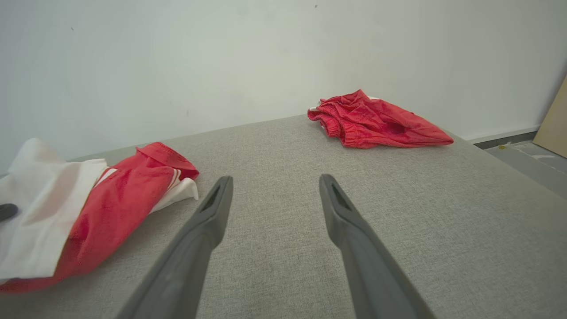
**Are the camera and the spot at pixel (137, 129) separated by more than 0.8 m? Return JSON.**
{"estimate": false}

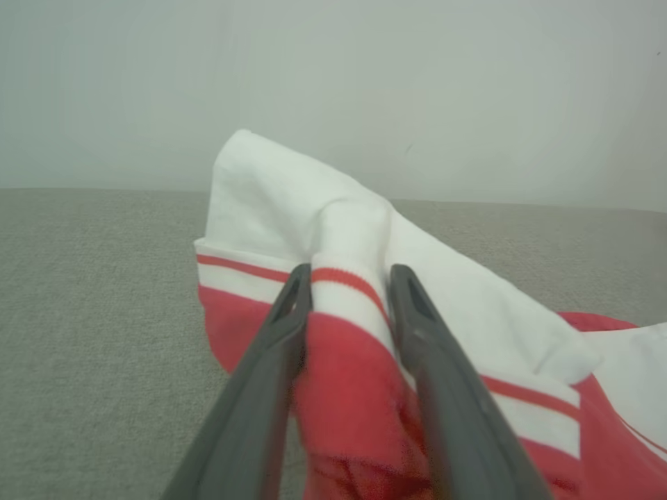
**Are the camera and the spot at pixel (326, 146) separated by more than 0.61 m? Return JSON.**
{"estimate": false}

